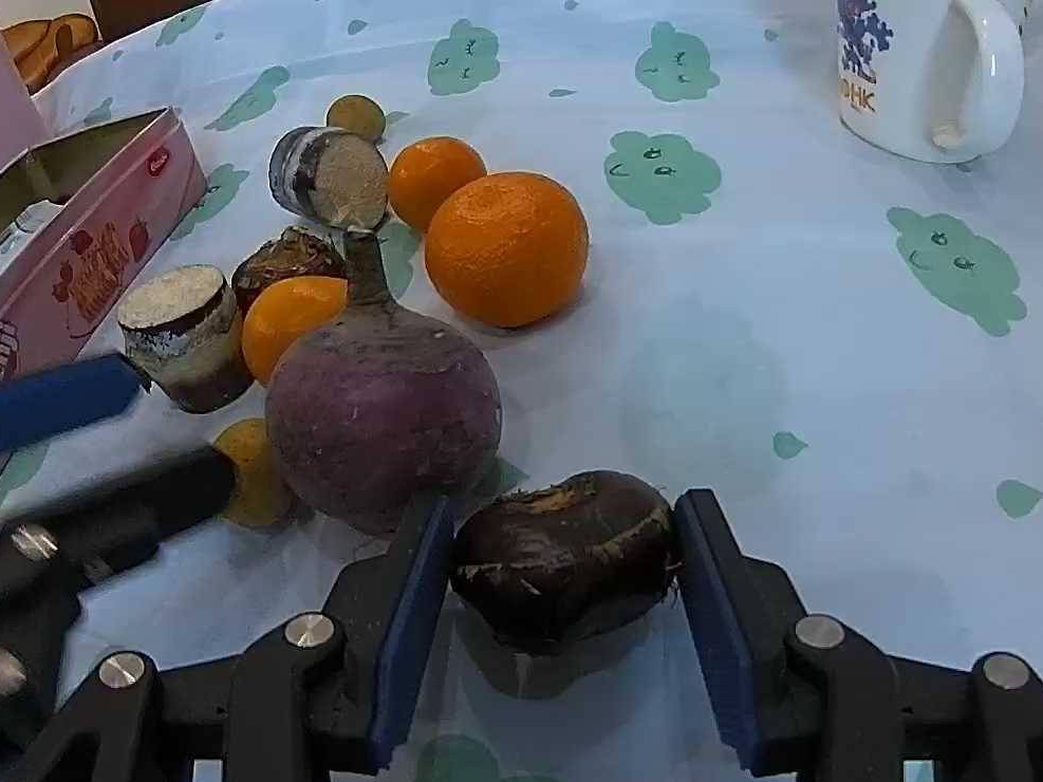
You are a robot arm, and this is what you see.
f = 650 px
Question: If a robot that mixes up left and right were told to grab the one on the left in this view, which of the dark brown tuber or the purple round root would it grab?
Answer: the dark brown tuber

Question: If the purple round root were slid straight toward the dark brown tuber, would it move right or left across the image?
Answer: right

Question: Tearing strips off a print of this image starting at its bottom, which of the purple round root or the dark brown tuber is torn away first?
Answer: the dark brown tuber

